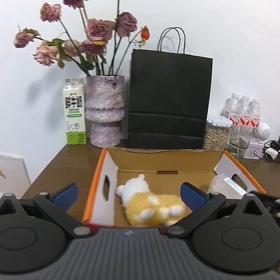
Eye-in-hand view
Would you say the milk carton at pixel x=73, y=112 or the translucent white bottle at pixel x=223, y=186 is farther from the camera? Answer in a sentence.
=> Depth comparison of the milk carton at pixel x=73, y=112 and the translucent white bottle at pixel x=223, y=186: the farther is the milk carton.
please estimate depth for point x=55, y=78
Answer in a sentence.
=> The z-distance from the camera to point x=55, y=78 is 56.0 cm.
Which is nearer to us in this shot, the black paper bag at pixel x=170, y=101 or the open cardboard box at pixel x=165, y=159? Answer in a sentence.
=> Comparing the black paper bag at pixel x=170, y=101 and the open cardboard box at pixel x=165, y=159, the smaller distance from the camera belongs to the open cardboard box.
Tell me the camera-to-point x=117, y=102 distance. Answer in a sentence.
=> From the lens, point x=117, y=102 is about 49.4 cm away.
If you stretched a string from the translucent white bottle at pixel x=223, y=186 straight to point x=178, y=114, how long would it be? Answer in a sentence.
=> As the crow flies, the translucent white bottle at pixel x=223, y=186 to point x=178, y=114 is 28.1 cm.
